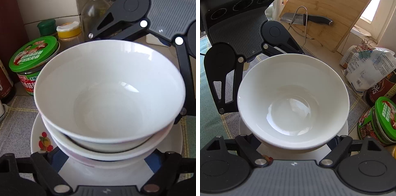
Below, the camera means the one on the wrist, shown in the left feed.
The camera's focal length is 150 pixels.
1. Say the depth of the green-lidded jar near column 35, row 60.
23.2 centimeters
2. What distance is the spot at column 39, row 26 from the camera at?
27.8 centimeters
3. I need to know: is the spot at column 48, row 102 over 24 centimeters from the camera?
no
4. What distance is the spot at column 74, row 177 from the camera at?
16.6 centimeters
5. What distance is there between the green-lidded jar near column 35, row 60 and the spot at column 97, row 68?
13.7 centimeters
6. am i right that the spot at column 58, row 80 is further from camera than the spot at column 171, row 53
no
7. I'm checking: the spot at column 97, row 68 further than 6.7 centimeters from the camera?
yes
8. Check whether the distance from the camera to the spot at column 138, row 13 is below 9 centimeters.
no
